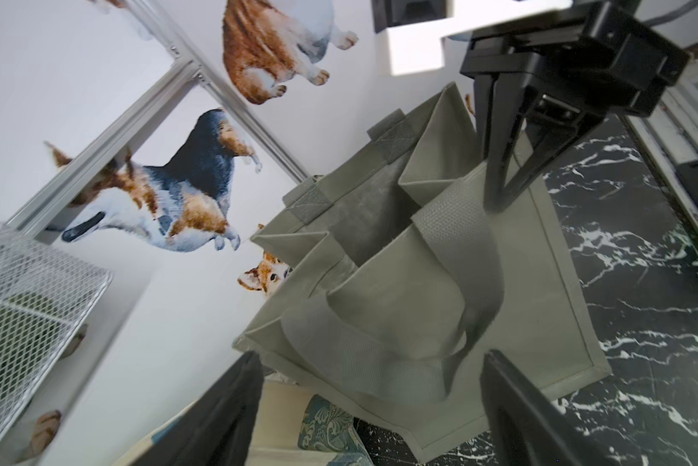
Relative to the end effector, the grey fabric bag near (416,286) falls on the right.
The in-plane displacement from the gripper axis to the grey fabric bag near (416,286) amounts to 3.0 cm right and 5.2 cm down.
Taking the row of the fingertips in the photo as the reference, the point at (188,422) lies below it.
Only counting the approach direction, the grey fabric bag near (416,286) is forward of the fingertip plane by 9.3 cm.
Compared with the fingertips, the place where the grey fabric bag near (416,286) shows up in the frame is higher.
